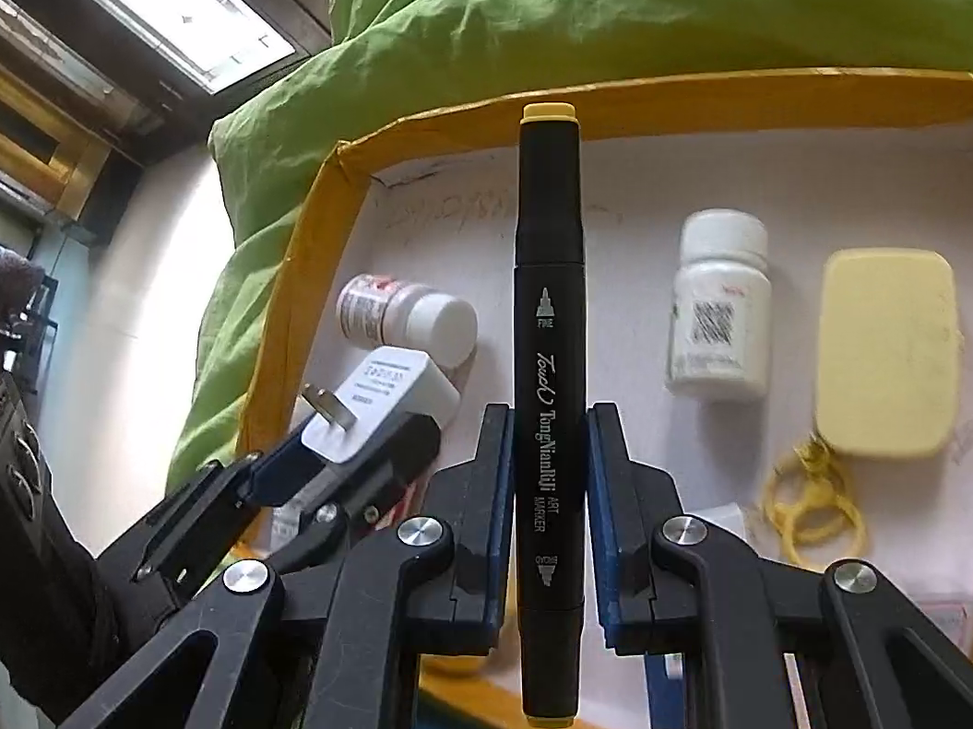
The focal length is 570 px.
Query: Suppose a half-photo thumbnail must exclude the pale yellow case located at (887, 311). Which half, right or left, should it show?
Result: left
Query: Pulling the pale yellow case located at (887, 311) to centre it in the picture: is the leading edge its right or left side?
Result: left
